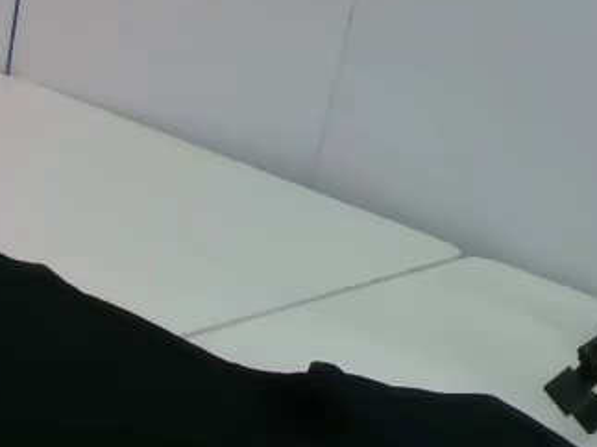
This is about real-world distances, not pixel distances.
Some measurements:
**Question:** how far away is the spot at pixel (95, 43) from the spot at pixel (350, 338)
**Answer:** The 3D distance between the spot at pixel (350, 338) and the spot at pixel (95, 43) comes to 53.9 centimetres.

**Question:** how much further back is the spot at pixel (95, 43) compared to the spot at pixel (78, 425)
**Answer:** The additional distance from the camera to the spot at pixel (95, 43), beyond the spot at pixel (78, 425), is 62.3 centimetres.

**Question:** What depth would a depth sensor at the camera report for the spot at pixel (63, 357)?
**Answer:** The camera sees the spot at pixel (63, 357) at a depth of 53.0 centimetres.

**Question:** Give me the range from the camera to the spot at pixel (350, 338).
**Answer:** The range from the camera to the spot at pixel (350, 338) is 66.2 centimetres.

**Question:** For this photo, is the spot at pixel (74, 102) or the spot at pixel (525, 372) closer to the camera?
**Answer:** In the depth comparison of the spot at pixel (74, 102) and the spot at pixel (525, 372), the closer one is the spot at pixel (525, 372).

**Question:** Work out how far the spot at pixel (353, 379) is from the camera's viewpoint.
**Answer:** The depth of the spot at pixel (353, 379) is 56.4 centimetres.

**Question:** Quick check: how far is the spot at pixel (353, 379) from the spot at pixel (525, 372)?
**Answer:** The vector from the spot at pixel (353, 379) to the spot at pixel (525, 372) has a length of 15.7 centimetres.

